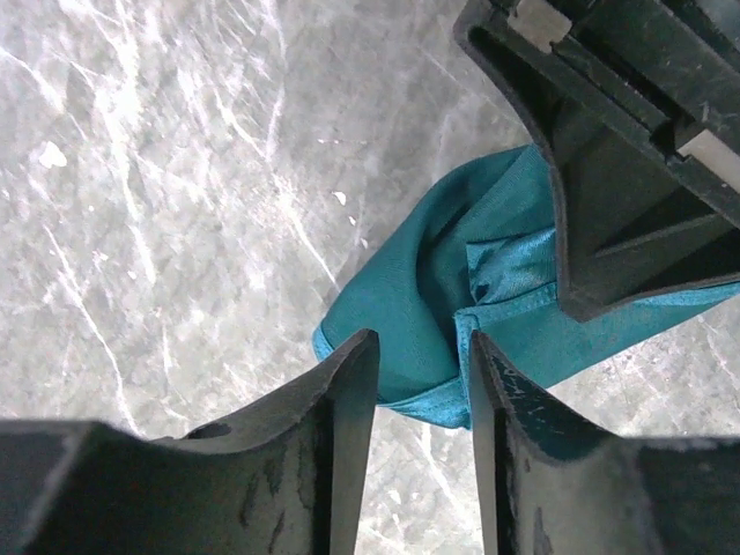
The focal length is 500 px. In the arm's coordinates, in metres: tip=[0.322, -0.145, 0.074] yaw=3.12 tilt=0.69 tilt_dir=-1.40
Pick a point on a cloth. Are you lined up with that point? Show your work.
Cloth: at (459, 276)
Going straight down, the gripper lands at: (447, 298)
Offset right in the image ≈ 0.005 m
Offset up in the image ≈ 0.008 m
Image right, in the arm's axes = (cos(yaw), sin(yaw)) = (cos(3.12), sin(3.12)) = (-1.000, 0.022)
Image up, in the arm's axes = (-sin(yaw), cos(yaw)) = (-0.022, -1.000)
Move = offset right × image right + offset up × image up = 0.005 × (-1.000, 0.022) + 0.008 × (-0.022, -1.000) = (-0.005, -0.008) m
Target = tip + move = (0.322, -0.145) + (-0.005, -0.008) = (0.317, -0.153) m
Distance to move = √((-0.005)² + (-0.008)²) = 0.009 m
Lined up (within 0.02 m)? 0.009 < 0.02, so yes
